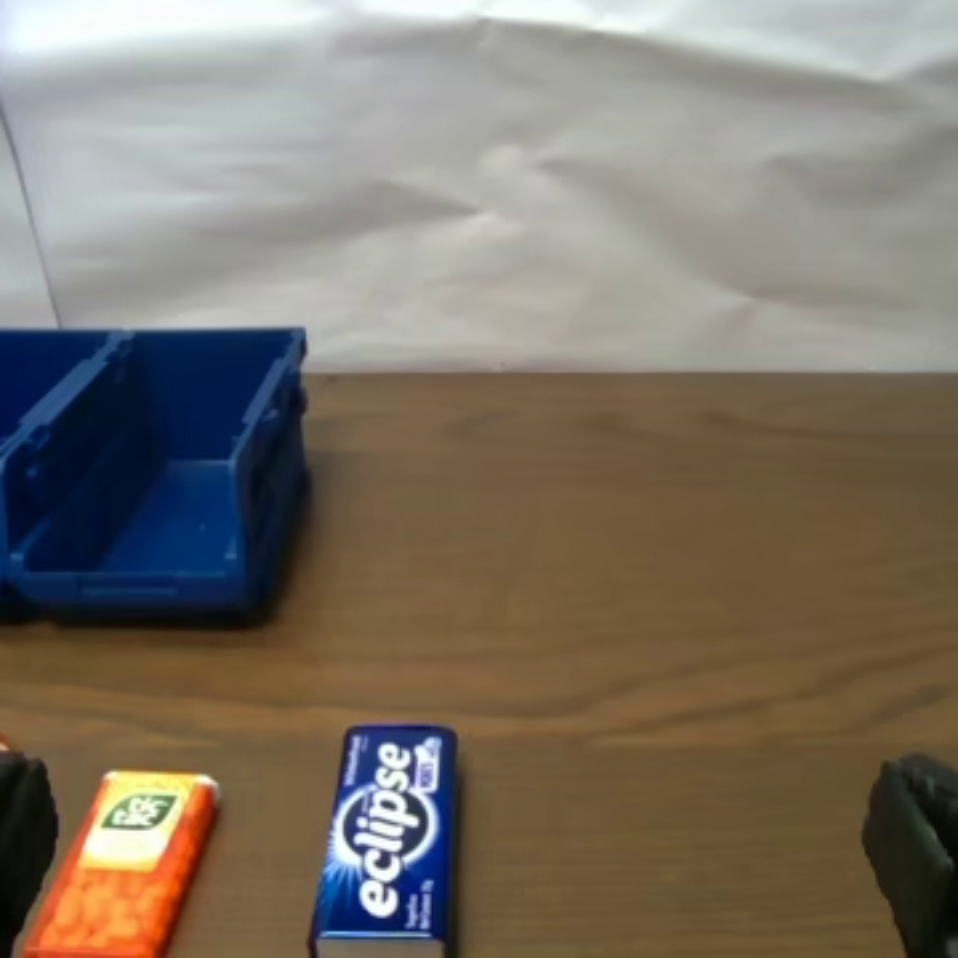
Which direction, left or right, would a camera pan that heads toward the orange box near column 123, row 876? Answer: Left.
If a hand at the photo's centre retreats from the blue tray near column 65, row 517, does it go left or right? Answer: Right.
